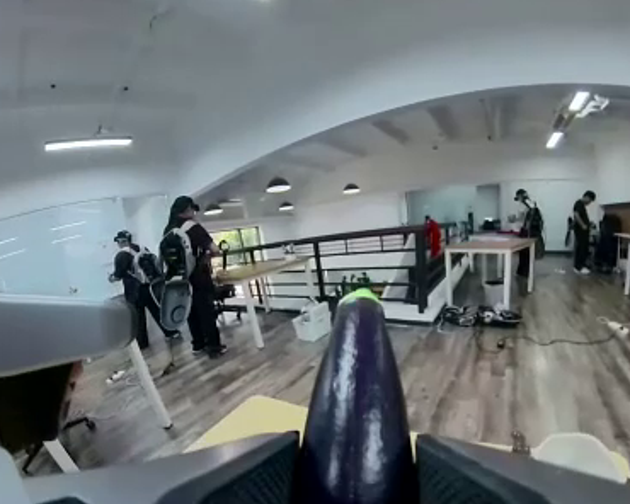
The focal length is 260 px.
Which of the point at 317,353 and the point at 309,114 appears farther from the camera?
the point at 309,114

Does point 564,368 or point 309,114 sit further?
point 309,114

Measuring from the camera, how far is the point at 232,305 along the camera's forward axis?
4.11 m

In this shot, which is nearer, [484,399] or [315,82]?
[484,399]

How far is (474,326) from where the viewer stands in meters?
2.16

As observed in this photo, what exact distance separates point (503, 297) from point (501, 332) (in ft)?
2.43

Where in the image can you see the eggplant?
(356,426)

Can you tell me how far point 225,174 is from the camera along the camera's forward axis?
411.4 cm

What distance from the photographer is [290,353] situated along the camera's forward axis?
235.4cm

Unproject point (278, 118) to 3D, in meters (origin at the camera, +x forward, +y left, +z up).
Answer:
(3.329, 0.503, 1.746)

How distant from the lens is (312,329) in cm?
254.3

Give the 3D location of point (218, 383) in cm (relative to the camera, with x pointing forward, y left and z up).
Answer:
(198.0, 86.0, -108.3)

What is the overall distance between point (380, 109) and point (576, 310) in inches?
122.54

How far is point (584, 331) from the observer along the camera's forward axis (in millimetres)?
1528

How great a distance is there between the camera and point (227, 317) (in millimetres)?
4036

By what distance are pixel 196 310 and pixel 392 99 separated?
2.99 m

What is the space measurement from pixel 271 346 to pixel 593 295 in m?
4.32

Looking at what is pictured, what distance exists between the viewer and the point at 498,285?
8.296ft
